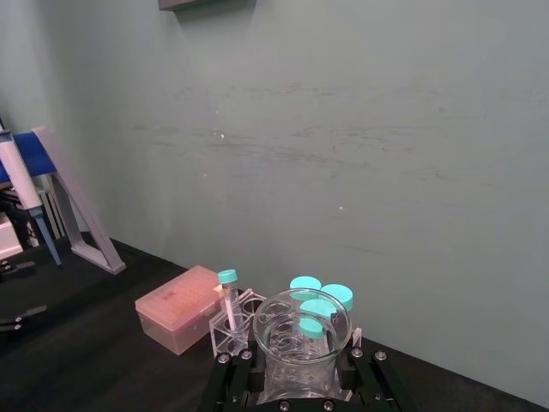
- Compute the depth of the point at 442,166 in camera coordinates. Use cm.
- Approximately 58.8 centimetres
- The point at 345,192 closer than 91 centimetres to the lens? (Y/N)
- Y
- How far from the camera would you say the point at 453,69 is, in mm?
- Approximately 529 millimetres
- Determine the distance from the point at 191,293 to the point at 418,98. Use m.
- Approximately 0.485 metres
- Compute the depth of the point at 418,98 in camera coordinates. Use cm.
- Approximately 57.3 centimetres
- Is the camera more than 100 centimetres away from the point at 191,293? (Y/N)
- N
